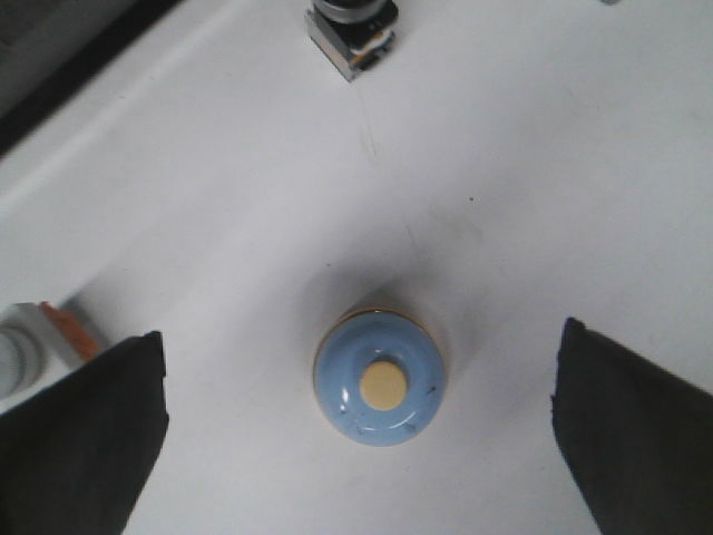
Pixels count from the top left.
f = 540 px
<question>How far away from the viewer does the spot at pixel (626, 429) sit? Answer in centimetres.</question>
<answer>8.4</answer>
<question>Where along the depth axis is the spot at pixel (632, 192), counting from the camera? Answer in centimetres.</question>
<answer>27.1</answer>
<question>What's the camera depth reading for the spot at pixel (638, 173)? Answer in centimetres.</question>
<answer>27.2</answer>
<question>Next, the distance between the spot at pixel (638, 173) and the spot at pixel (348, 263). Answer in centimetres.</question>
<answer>15.1</answer>
